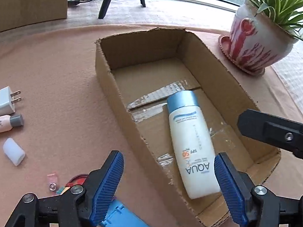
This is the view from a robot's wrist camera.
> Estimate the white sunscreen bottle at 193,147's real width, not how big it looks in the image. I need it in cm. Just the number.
4.9
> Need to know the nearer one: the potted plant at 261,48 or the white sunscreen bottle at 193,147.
white sunscreen bottle
